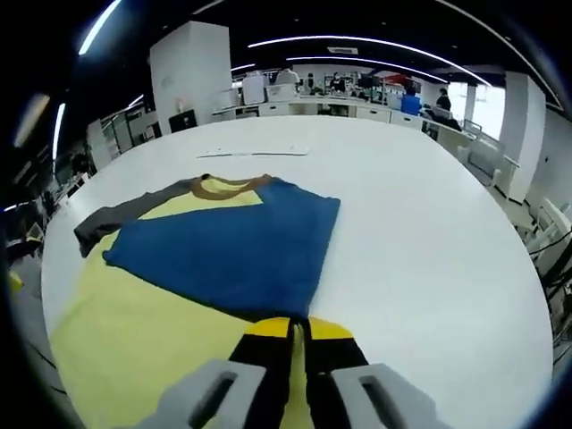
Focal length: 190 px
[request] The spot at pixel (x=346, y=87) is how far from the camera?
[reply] 420.0 cm.
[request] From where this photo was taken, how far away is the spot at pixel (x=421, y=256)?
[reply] 15.7 cm.
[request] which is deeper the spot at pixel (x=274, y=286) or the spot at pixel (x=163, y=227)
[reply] The spot at pixel (x=163, y=227).
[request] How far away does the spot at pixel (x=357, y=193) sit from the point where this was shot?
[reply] 24.4 cm.
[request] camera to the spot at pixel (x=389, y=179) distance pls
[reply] 27.8 cm.
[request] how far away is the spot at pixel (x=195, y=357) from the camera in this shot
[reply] 9.7 cm.
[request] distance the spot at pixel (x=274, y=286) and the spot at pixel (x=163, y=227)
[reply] 17.3 cm.
